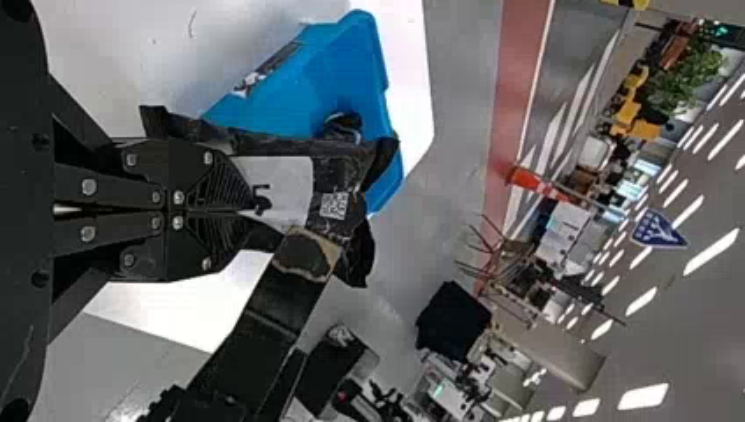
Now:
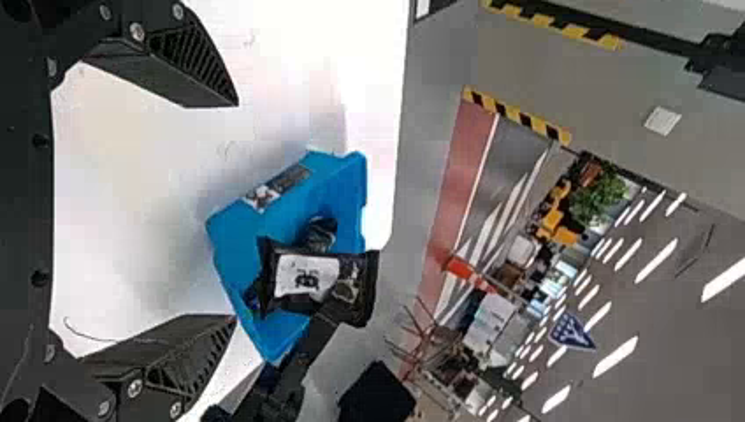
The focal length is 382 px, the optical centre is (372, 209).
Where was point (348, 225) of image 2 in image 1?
[374, 118]
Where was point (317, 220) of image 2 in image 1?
[336, 118]
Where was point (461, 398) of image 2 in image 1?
[537, 308]
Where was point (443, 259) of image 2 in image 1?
[506, 171]
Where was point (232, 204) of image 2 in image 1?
[219, 102]
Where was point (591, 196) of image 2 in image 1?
[675, 78]
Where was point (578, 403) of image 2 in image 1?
[668, 302]
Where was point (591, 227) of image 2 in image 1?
[676, 116]
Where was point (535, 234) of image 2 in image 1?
[608, 133]
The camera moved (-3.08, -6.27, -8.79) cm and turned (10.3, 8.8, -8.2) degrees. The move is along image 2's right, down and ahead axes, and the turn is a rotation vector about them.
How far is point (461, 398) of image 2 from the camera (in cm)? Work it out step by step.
Same point in image 1: (537, 308)
Lens distortion: small
Corrected for the turn = (537, 308) rotated by (-10.3, -8.8, 8.2) degrees = (459, 398)
Disparity in x = 459 − 461 = -2 px, too small to triangulate
Depth by eye ≈ 690.0 cm
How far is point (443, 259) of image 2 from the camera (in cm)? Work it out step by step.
Same point in image 1: (506, 171)
Lens distortion: small
Corrected for the turn = (506, 171) rotated by (-10.3, -8.8, 8.2) degrees = (442, 255)
Disparity in y = 255 − 259 = -4 px, too small to triangulate
Depth by eye ≈ 499.4 cm
